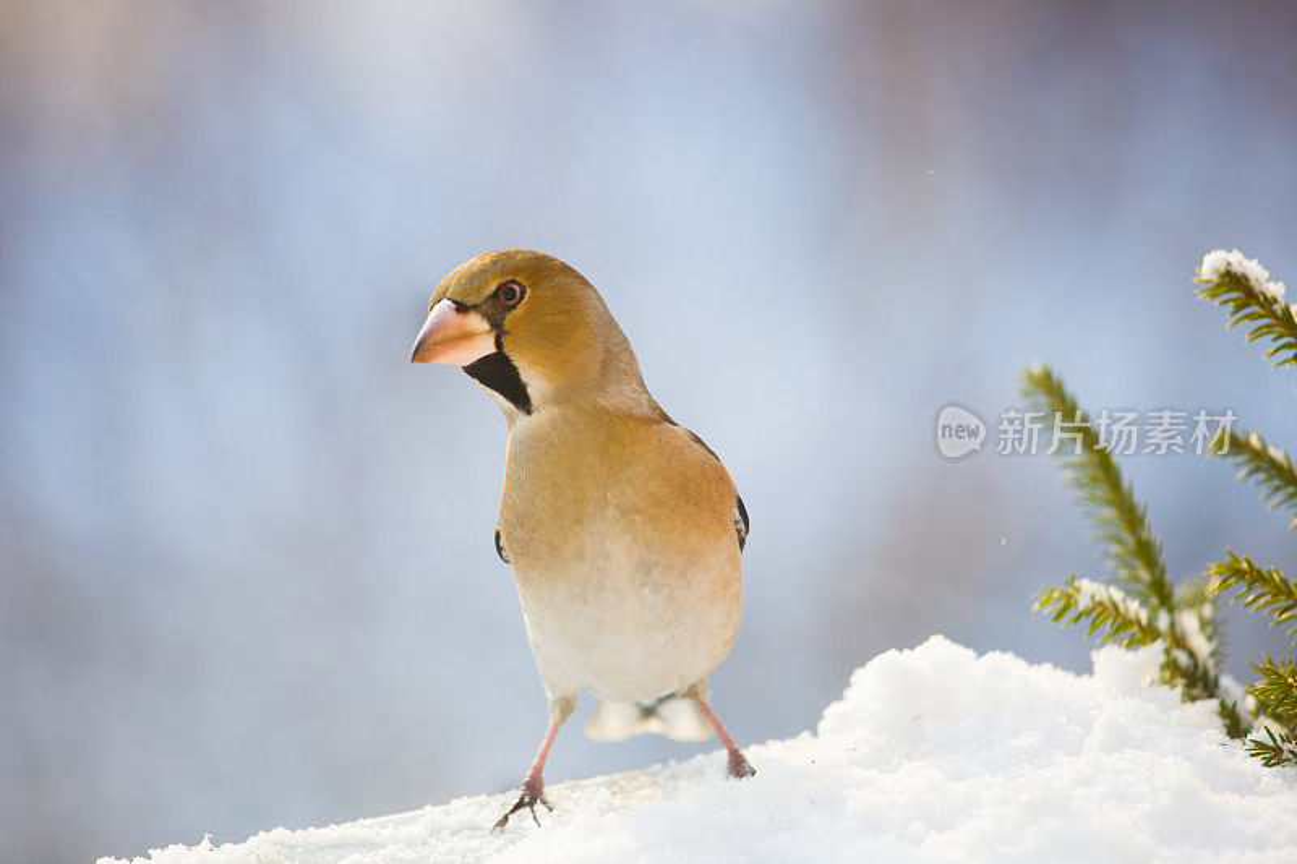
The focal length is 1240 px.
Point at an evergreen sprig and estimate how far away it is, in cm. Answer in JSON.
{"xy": [1130, 569], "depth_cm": 35.1}
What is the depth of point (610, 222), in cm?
53.1
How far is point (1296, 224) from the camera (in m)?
0.524
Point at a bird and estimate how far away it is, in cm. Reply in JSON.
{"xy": [595, 508], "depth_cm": 35.7}
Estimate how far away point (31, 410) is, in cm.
48.7
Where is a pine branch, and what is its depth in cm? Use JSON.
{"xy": [1104, 493], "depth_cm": 33.8}
